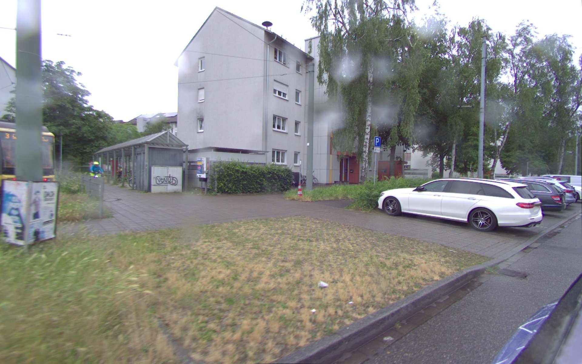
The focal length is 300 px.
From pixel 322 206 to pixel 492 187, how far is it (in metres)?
5.62

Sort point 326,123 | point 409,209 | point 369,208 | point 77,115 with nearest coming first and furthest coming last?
point 409,209, point 369,208, point 326,123, point 77,115

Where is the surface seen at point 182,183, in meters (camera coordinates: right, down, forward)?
(-5.91, 0.30, 17.02)

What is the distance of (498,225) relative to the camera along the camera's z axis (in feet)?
28.1

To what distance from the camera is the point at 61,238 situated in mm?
5288

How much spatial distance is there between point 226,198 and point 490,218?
10.0m

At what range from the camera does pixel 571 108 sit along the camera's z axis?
108 ft

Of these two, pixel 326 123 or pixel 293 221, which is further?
pixel 326 123

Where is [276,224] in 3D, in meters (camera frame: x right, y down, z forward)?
(-0.29, 1.19, 8.04)

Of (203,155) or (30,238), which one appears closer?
(30,238)

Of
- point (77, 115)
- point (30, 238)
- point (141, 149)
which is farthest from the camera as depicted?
point (77, 115)

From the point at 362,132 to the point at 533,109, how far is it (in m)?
23.0

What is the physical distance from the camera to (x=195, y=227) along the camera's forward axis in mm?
7247

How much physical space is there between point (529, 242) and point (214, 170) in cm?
1281

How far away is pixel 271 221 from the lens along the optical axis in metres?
8.39

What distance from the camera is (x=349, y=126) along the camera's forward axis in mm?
16073

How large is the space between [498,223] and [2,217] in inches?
431

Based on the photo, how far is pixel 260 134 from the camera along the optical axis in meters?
22.9

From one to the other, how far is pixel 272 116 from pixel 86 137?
74.7 feet

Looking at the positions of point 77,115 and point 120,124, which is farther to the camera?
point 120,124

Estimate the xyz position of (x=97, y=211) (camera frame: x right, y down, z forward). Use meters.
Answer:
(-5.27, 0.87, 8.36)

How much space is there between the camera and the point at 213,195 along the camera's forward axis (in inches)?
569

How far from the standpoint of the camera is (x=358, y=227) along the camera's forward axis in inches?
320
